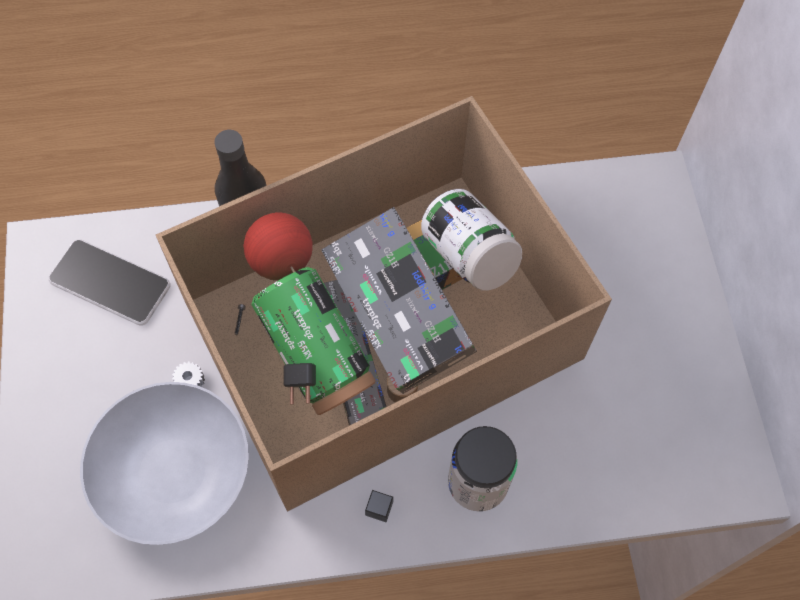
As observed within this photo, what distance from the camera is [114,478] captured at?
113.5 centimetres

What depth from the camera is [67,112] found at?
7.405 feet

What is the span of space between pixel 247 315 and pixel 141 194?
1.03 meters

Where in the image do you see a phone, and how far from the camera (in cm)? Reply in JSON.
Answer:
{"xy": [109, 282], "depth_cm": 124.5}

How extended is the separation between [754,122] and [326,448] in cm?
59.4

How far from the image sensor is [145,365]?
1207 millimetres

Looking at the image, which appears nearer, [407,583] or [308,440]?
[308,440]

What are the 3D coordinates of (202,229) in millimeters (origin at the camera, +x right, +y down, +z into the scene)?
(-222, -79, 1118)

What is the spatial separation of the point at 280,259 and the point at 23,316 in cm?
36.6

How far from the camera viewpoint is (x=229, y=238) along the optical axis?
1.16 metres

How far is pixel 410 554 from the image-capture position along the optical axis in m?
1.11

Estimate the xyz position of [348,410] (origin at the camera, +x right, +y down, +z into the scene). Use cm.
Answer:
(-5.9, 12.6, 113.7)

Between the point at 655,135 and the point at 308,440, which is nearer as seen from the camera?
the point at 308,440

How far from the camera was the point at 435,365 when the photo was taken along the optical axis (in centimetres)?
108.2

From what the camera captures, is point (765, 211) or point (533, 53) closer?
point (765, 211)

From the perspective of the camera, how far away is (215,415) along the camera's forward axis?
1.16 meters

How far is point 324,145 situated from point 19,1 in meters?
0.85

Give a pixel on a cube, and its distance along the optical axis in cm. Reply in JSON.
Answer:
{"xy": [379, 506], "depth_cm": 111.0}

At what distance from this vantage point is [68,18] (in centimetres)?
237.3
